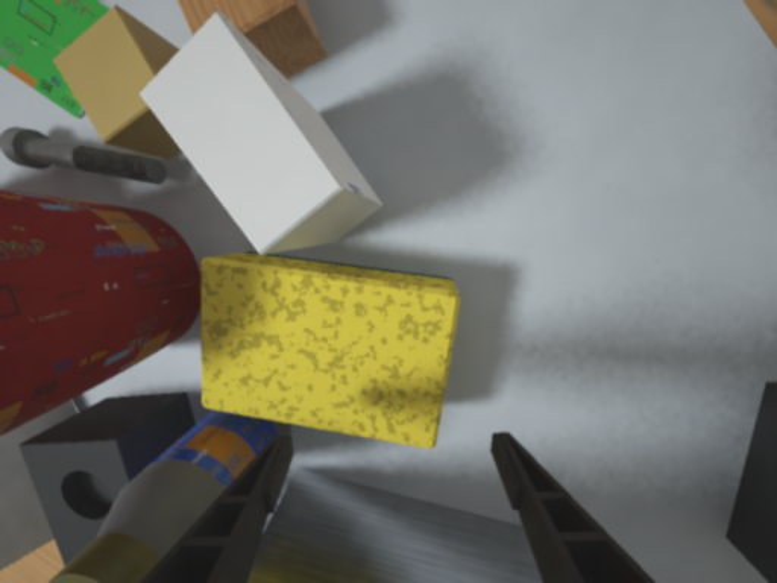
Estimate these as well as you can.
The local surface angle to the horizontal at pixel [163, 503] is 65°.
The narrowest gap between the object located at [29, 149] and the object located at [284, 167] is 5cm.
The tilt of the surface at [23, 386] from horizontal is 89°.
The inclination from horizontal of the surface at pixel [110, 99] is 0°.
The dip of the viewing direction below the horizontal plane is 77°.
